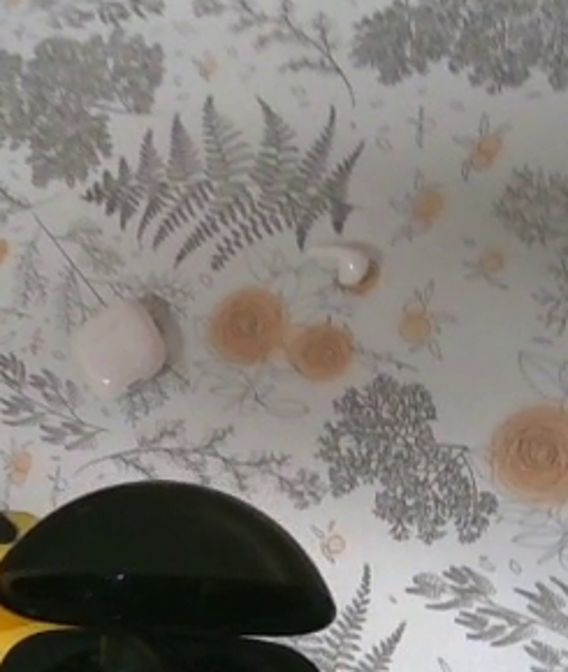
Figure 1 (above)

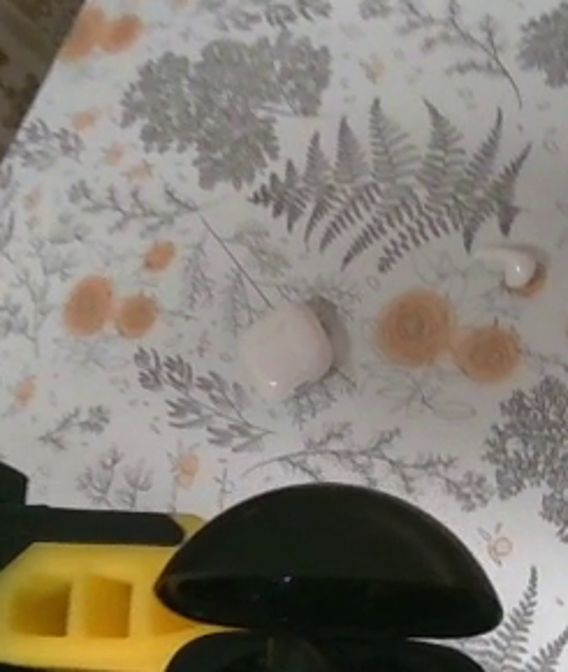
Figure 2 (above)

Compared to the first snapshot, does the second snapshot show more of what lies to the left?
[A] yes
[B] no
[A]
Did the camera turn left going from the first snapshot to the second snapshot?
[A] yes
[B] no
[A]
